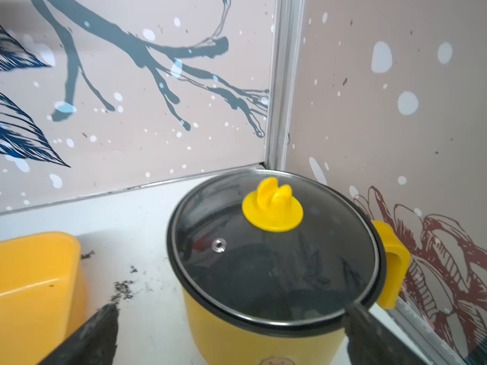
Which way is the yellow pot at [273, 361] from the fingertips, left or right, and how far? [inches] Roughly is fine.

Right 1 inch.

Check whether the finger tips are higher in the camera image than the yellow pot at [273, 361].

Yes.

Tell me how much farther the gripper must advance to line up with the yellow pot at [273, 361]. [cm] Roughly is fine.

3 centimeters.

